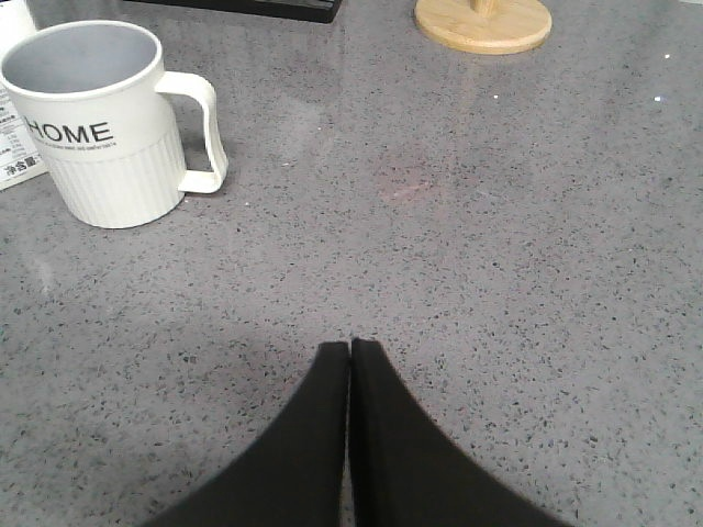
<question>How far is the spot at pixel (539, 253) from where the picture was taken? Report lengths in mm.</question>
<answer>335 millimeters.</answer>
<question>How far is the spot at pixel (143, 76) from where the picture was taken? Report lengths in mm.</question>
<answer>281 millimeters.</answer>
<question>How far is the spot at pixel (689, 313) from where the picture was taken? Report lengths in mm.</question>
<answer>307 millimeters.</answer>
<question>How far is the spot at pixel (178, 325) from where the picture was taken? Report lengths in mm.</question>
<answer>291 millimeters.</answer>
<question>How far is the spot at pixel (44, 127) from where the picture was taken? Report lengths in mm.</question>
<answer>281 millimeters.</answer>
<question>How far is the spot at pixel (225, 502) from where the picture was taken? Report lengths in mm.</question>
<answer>61 millimeters.</answer>
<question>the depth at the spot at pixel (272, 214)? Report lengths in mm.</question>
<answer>350 millimeters.</answer>
